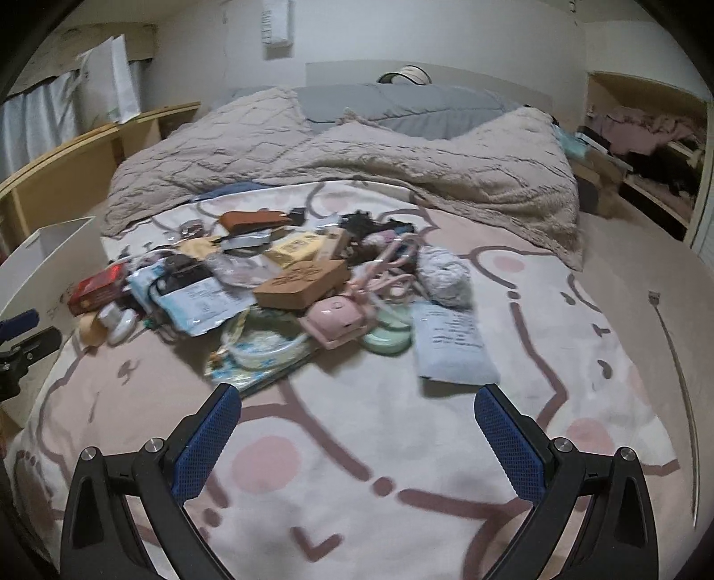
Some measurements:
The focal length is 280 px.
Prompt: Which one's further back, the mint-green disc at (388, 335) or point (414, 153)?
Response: point (414, 153)

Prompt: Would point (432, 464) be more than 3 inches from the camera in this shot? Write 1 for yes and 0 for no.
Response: 1

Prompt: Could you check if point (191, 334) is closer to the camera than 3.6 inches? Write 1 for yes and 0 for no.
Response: 0

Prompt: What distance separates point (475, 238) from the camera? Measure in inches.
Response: 14.1

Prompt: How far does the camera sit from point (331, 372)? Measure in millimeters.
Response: 207

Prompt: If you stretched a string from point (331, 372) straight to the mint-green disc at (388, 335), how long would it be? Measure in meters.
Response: 0.054

